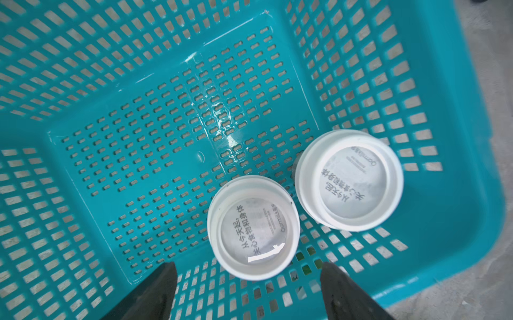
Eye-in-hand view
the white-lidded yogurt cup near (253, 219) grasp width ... 2.5 inches
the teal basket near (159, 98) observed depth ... 7.5 inches
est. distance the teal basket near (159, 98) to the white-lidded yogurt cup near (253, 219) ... 6.1 inches
